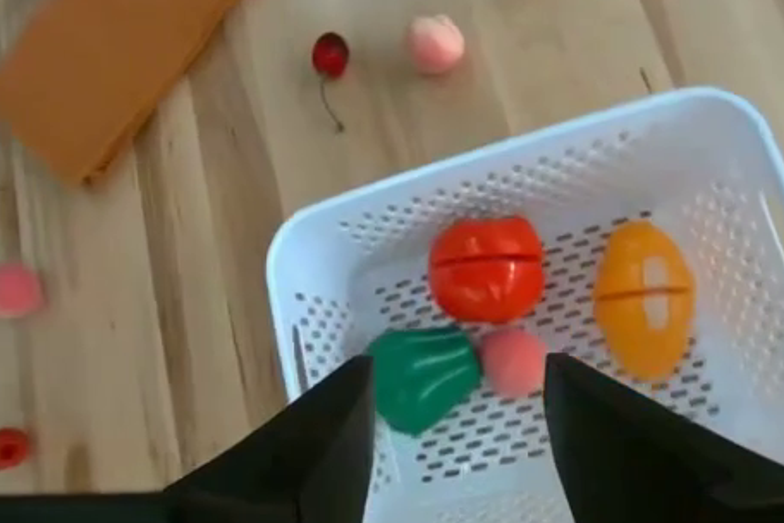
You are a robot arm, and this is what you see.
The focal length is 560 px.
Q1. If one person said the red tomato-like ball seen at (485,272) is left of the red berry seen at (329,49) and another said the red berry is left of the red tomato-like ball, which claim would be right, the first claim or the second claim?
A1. The second claim

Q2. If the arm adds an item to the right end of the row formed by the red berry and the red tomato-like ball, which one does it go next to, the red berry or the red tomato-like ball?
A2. The red tomato-like ball

